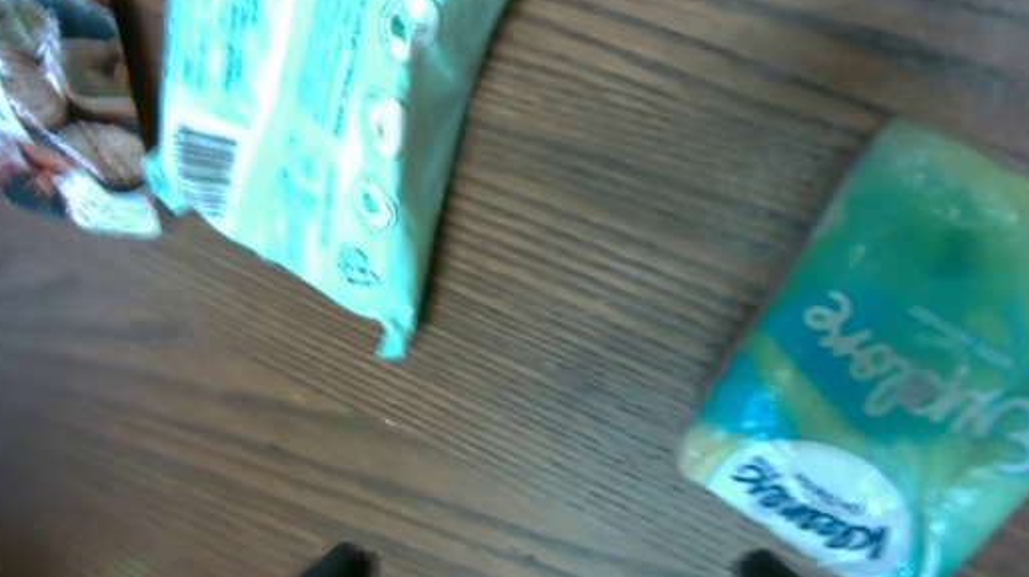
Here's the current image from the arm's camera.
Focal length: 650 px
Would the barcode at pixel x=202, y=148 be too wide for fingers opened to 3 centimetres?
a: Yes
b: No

b

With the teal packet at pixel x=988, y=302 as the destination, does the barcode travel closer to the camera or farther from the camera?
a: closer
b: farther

a

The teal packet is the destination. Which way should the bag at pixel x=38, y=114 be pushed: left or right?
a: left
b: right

b

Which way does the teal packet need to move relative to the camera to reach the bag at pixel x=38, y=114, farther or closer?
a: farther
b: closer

a

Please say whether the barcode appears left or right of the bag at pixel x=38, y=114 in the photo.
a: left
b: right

b

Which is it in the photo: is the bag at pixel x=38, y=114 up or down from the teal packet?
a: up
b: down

a

